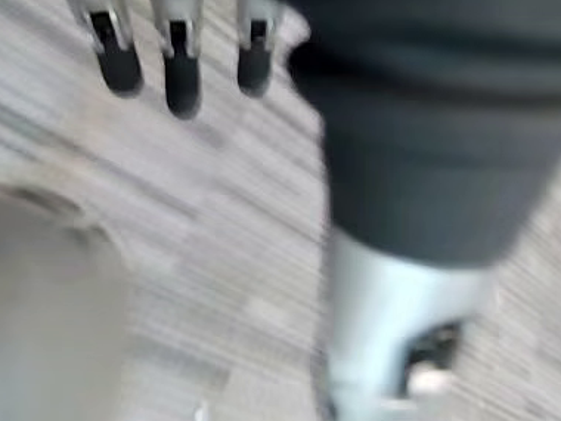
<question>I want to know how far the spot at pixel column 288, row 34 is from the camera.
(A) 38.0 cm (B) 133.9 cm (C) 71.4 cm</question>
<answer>(C) 71.4 cm</answer>
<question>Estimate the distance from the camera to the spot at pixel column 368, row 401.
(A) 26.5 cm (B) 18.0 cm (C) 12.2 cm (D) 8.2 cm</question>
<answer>(C) 12.2 cm</answer>
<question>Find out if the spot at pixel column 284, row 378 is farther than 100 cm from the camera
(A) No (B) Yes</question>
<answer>(A) No</answer>
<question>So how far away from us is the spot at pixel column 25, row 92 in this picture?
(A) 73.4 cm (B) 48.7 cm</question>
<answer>(B) 48.7 cm</answer>
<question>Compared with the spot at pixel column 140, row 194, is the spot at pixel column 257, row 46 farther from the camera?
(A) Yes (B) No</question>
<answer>(B) No</answer>
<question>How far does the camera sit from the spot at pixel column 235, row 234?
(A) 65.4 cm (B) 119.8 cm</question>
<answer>(A) 65.4 cm</answer>
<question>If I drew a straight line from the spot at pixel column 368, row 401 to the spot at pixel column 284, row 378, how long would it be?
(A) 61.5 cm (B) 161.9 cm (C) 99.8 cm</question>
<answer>(A) 61.5 cm</answer>
